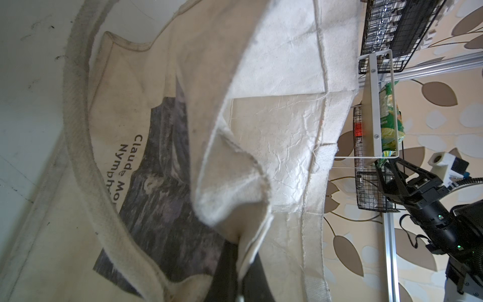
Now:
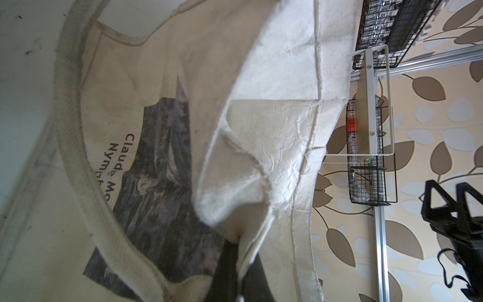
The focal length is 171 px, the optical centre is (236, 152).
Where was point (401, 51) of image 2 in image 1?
[406, 55]
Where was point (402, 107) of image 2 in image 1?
[412, 113]
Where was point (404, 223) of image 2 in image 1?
[415, 231]
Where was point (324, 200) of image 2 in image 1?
[331, 206]
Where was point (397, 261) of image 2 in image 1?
[408, 272]
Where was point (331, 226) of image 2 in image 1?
[338, 233]
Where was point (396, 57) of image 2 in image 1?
[401, 62]
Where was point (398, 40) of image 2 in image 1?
[403, 44]
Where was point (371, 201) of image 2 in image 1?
[379, 207]
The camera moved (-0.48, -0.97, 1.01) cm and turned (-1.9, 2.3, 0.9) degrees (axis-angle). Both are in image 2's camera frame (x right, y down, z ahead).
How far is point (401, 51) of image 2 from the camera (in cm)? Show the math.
Same point in image 1: (406, 55)
Lens distortion: small, but non-square pixels can throw off triangulation
Estimated depth ≈ 34.9 cm
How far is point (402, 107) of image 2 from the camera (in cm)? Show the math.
Same point in image 1: (412, 113)
Lens distortion: small
Corrected for the turn = (412, 113) rotated by (1.9, -2.3, -0.9) degrees = (399, 106)
Parallax in x = 399 − 402 = -3 px, too small to triangulate
Estimated depth ≈ 66.5 cm
